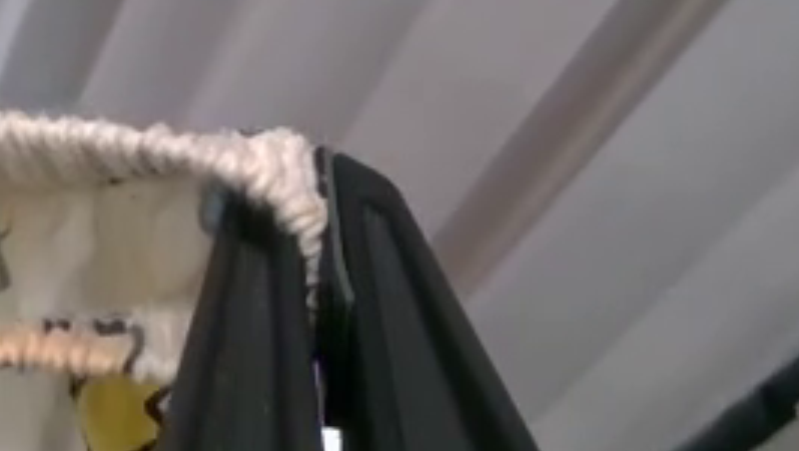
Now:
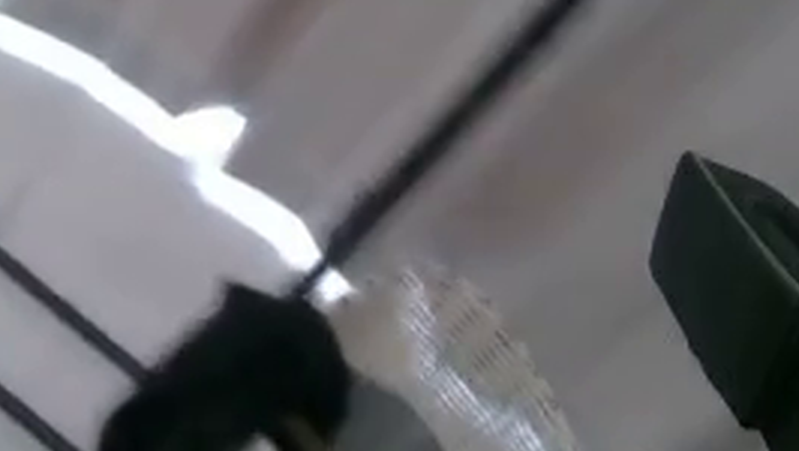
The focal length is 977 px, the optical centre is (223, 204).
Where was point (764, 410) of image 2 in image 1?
on the gripper
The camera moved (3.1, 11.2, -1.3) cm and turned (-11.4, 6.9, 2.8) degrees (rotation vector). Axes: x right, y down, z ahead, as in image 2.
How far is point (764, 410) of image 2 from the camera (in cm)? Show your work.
In image 1: it moves with the camera, so can't triangulate
Depth ~ 15.9 cm
